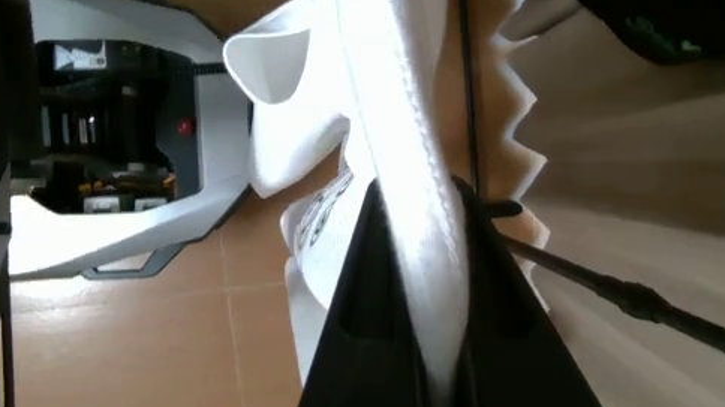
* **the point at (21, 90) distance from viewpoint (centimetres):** 42.8
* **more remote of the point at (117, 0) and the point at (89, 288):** point at (89, 288)
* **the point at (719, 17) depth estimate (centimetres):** 47.9
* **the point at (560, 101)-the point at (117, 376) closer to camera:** point at (560, 101)
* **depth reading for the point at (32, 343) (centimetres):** 122.1
